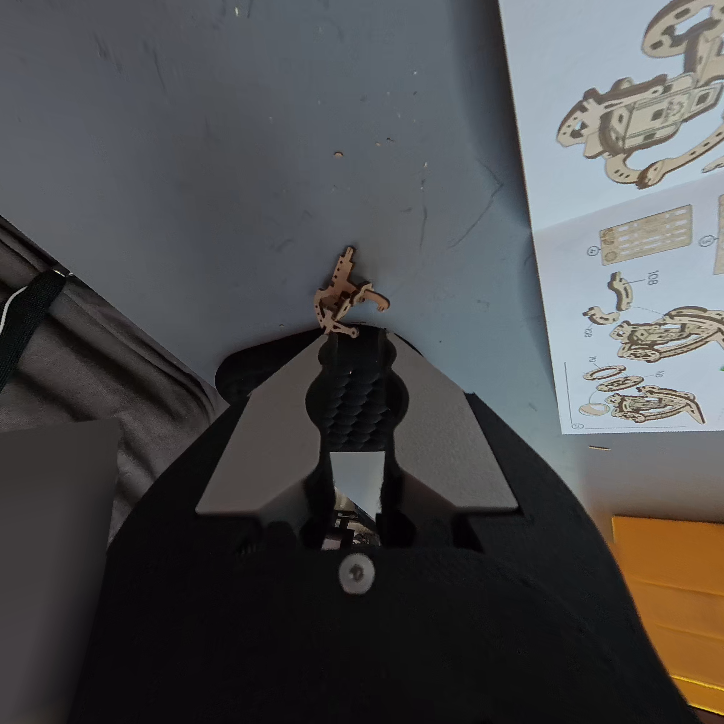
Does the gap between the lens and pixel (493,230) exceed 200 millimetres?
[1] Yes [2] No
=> 2
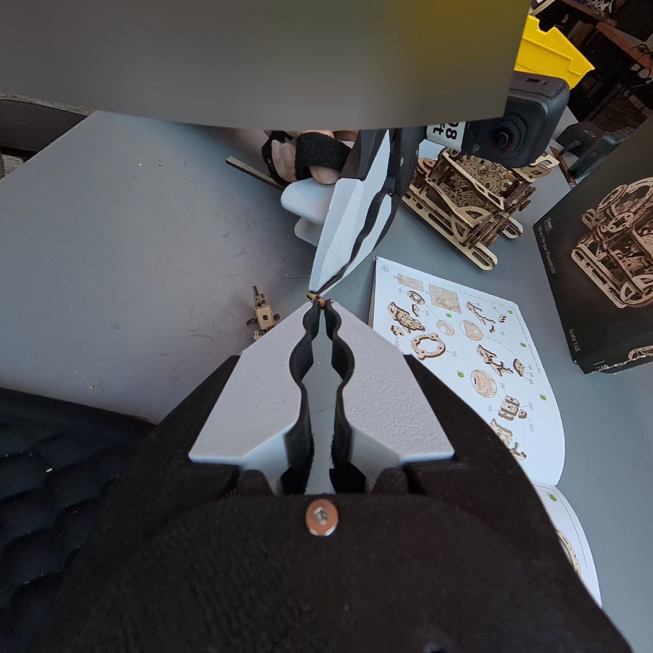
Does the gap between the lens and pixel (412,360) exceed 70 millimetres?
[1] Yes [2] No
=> 1
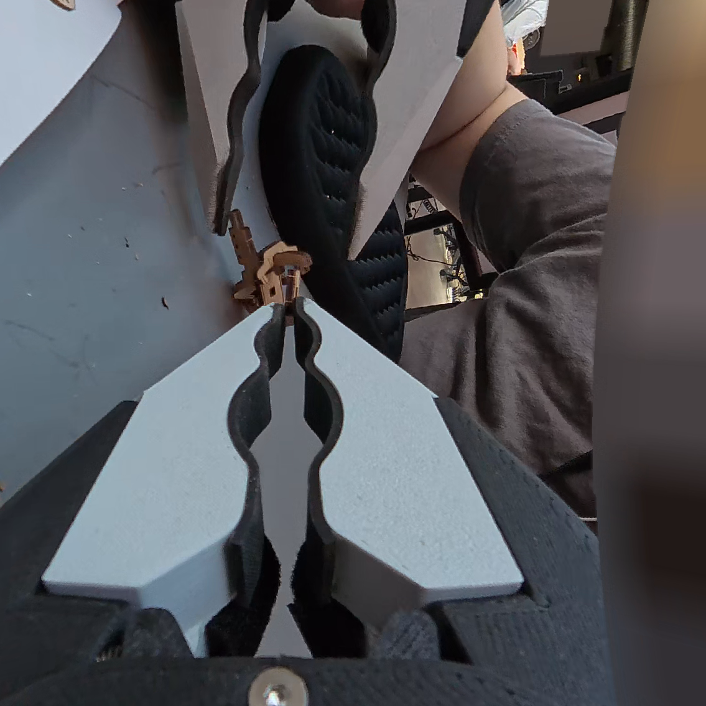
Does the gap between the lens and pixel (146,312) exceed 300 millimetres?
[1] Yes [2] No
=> 2
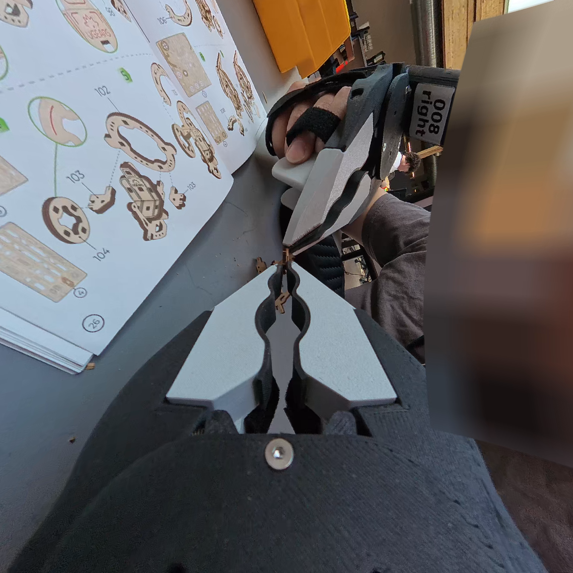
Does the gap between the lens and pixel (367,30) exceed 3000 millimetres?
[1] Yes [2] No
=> 1
